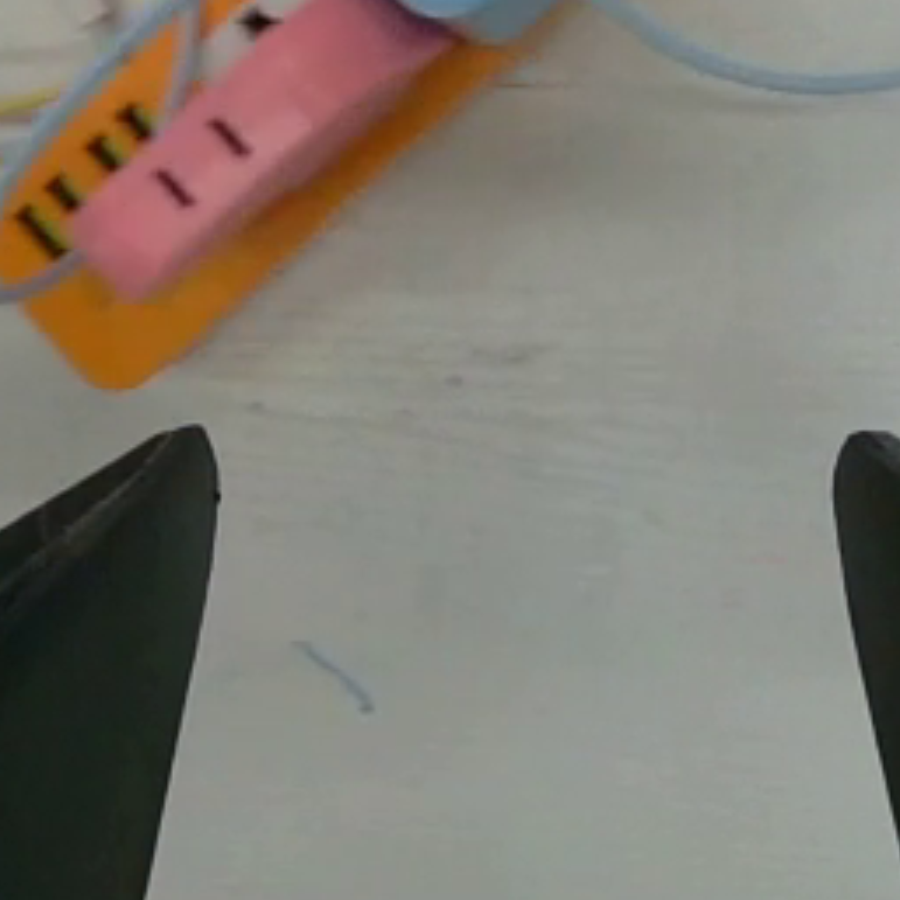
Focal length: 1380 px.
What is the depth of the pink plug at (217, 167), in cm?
22.6
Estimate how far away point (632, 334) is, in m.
0.298
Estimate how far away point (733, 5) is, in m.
0.282
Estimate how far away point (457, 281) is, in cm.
30.1
